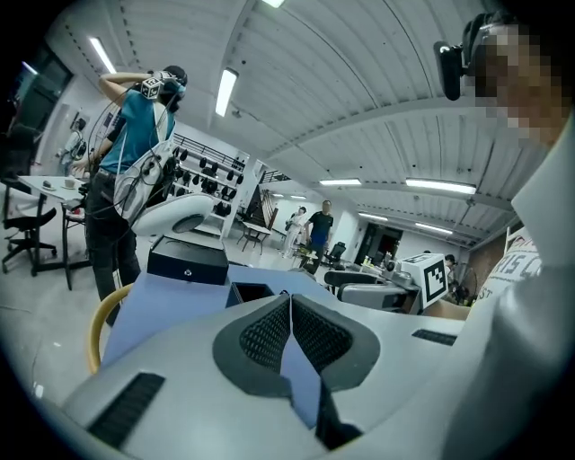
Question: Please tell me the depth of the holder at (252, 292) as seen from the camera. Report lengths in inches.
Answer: About 11.0 inches.

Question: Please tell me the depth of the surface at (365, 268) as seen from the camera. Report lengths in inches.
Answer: About 115.4 inches.

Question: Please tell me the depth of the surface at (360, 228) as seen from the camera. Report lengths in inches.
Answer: About 180.9 inches.

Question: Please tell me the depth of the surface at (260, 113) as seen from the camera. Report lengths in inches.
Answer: About 83.7 inches.

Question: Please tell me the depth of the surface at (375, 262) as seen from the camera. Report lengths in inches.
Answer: About 142.3 inches.

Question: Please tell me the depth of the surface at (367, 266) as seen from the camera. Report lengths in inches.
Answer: About 114.6 inches.

